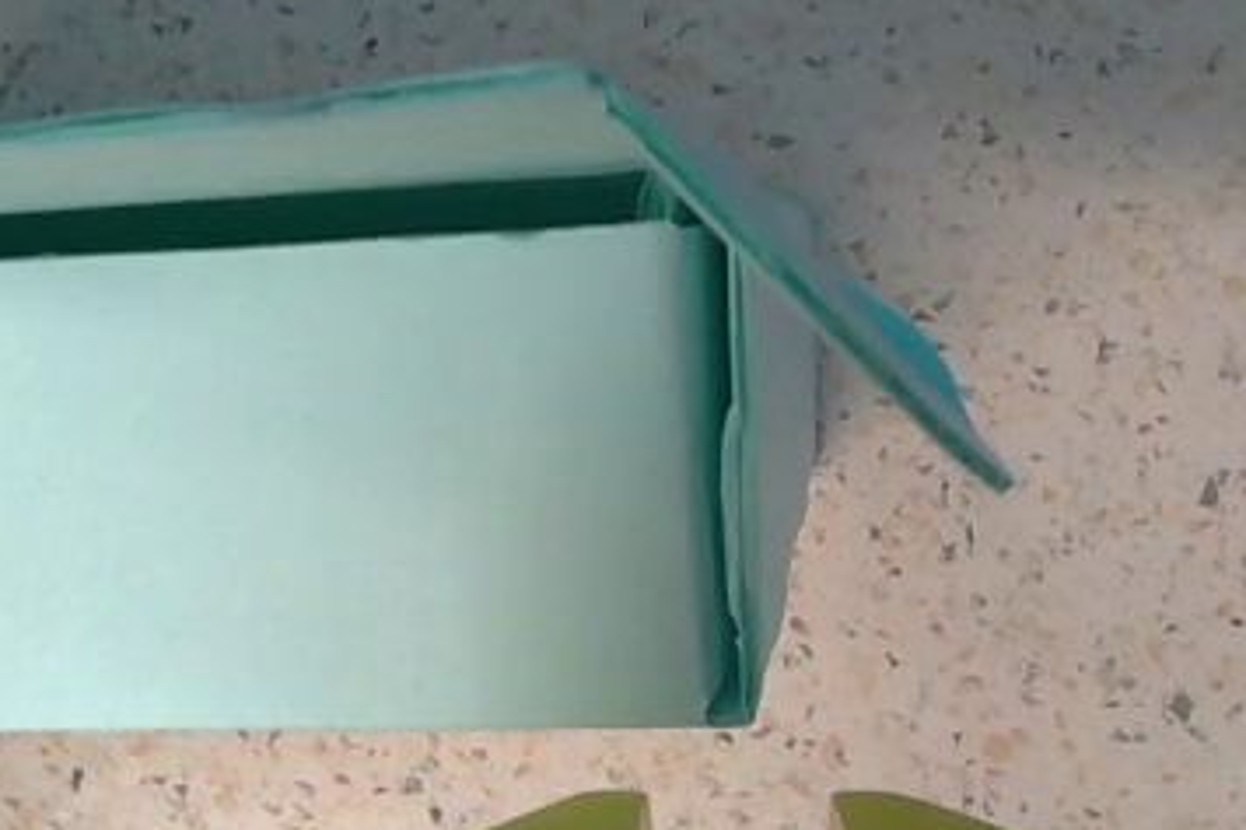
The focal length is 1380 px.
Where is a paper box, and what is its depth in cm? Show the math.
Position in the image: (376, 407)
Opposite edges: (296, 108), (299, 724)
Span in pixels = sqrt((299 - 296)^2 + (724 - 108)^2) = 616 px
Real span: about 4.8 cm
Depth = focal length * real span / span in pixels = 1380 * 4.8 / 616 = 10.8 cm
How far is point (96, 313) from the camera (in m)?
0.102
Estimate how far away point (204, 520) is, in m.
0.104
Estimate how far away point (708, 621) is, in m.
0.103
